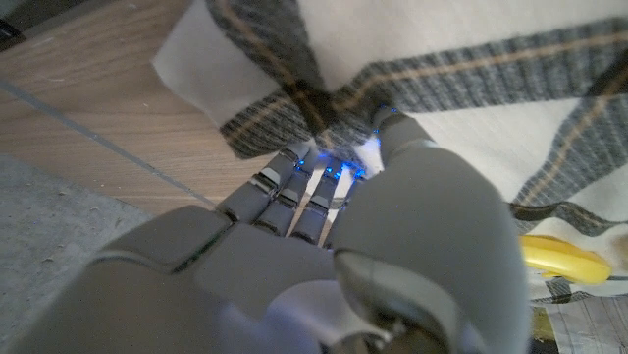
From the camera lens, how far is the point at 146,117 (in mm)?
176
